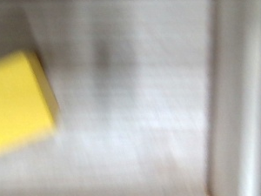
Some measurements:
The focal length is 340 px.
Quick one: depth of the drawer floor at (148, 123), in millimetres?
299
Of the block at (6, 103) and the point at (128, 102), which lies nearer to the camera?
block at (6, 103)
Looking at this photo, what's the depth of the point at (77, 20), in millimetres?
280
How far away from the viewer does the point at (104, 167) sit, in millimetres?
297
Between the point at (109, 126) and the drawer floor at (148, 123), how far is it, in millimetres?
34
Guess how far the point at (238, 58) is from the lens. Answer in millimetres.
266
What's the distance to the point at (1, 98) from the camera position, in millimetres?
221
i need the depth for the point at (109, 126)
Answer in millimetres.
294
